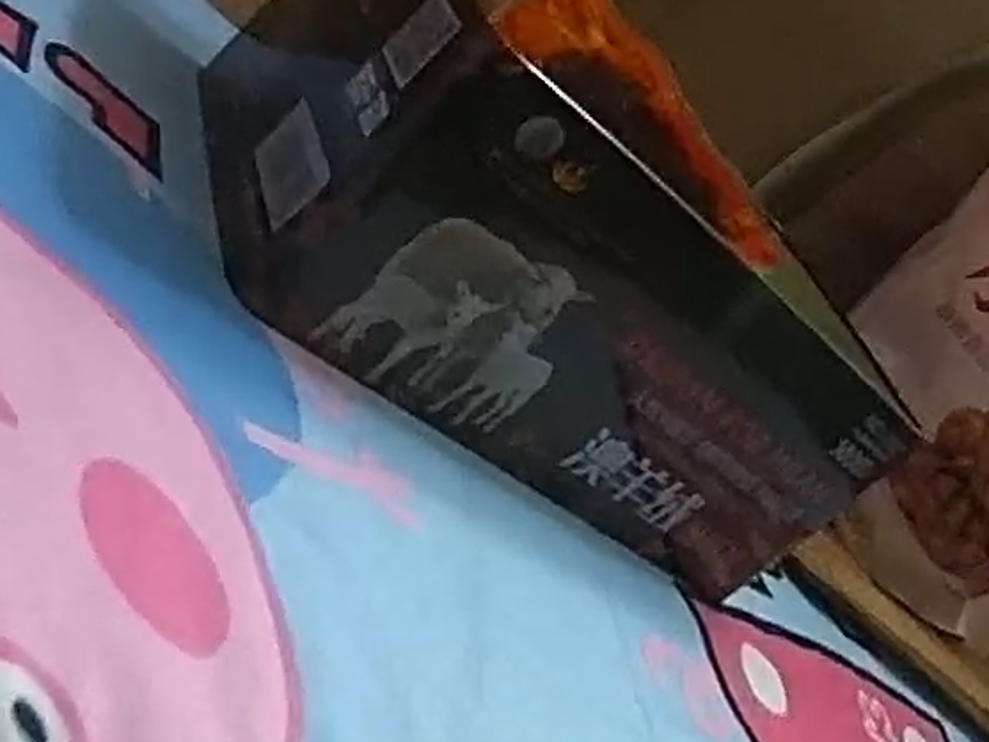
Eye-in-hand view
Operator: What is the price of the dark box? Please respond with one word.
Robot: Unknown
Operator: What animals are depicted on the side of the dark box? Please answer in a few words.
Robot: Pale sheep
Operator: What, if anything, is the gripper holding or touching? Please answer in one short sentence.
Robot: No gripper is visible in the photo, so nothing can be seen being held or touched by it.
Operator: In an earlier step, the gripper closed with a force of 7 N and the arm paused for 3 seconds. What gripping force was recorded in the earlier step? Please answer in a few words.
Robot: A force of 7 N
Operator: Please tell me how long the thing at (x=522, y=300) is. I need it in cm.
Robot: 22 cm
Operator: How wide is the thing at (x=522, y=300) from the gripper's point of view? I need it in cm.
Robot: 8 cm
